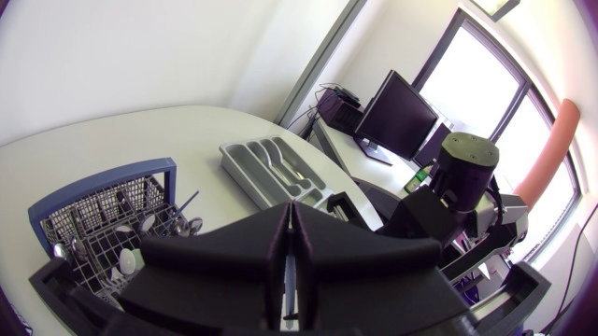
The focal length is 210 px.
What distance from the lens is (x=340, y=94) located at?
1.358m

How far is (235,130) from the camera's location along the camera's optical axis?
2.555ft

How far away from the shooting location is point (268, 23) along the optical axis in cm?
78.6

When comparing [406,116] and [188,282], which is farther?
[406,116]

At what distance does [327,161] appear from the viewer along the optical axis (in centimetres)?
96.7

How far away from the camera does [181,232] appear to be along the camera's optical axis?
0.249 metres

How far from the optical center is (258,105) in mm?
1196

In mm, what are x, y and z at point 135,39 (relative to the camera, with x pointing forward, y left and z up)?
(407, 425, 311)

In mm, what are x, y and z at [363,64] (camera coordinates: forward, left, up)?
(1974, -754, 907)

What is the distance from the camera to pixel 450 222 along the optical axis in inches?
3.97

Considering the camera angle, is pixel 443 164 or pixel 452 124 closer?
pixel 443 164

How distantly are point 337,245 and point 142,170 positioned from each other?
0.768 feet

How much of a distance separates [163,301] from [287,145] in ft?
2.451

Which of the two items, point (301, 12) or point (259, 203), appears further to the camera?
point (301, 12)

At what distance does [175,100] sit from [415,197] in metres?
0.795

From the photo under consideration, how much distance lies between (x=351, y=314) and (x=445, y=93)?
2492mm

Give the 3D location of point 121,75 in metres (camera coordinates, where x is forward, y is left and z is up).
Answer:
(0.439, 0.487, 0.224)

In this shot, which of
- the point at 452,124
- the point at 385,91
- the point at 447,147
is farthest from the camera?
the point at 452,124

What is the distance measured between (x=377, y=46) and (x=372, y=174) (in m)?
1.468

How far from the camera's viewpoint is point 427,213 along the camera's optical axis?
112 mm

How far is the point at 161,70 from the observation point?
55.4cm

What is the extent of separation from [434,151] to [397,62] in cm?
100.3

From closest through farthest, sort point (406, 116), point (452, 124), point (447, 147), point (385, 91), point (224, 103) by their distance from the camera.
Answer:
1. point (447, 147)
2. point (224, 103)
3. point (385, 91)
4. point (406, 116)
5. point (452, 124)
